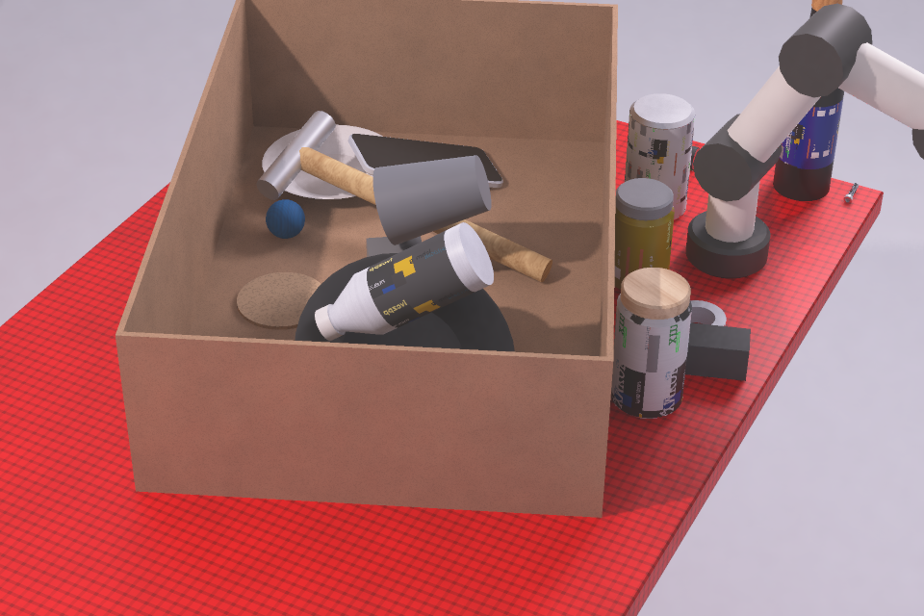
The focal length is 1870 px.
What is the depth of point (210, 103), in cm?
181.9
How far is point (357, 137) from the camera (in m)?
1.958
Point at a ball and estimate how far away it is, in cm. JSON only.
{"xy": [285, 218], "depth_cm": 187.4}
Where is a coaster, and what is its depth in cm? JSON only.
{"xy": [275, 299], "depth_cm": 181.1}
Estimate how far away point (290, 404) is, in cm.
153.1
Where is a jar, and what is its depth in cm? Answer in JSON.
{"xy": [642, 226], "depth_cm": 177.9}
